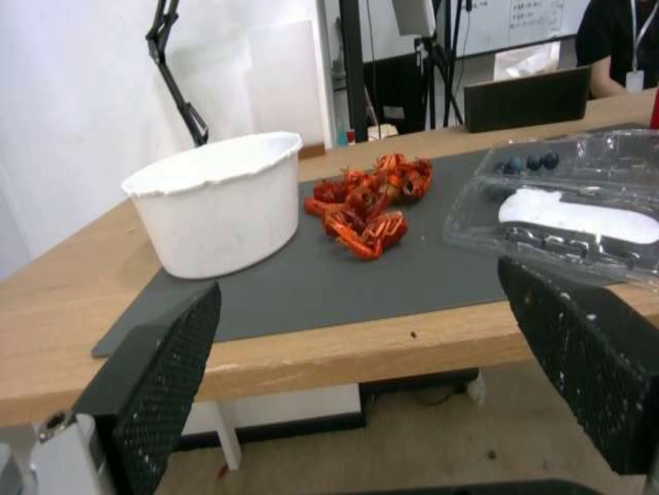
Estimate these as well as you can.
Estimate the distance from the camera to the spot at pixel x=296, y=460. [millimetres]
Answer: ~1126 millimetres
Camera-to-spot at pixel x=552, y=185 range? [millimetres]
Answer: ~358 millimetres
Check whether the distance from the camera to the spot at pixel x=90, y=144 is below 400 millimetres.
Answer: nope
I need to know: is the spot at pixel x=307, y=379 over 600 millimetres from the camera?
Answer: nope
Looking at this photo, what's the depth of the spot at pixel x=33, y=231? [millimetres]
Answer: ~933 millimetres
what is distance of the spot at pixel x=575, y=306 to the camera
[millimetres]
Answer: ~82 millimetres
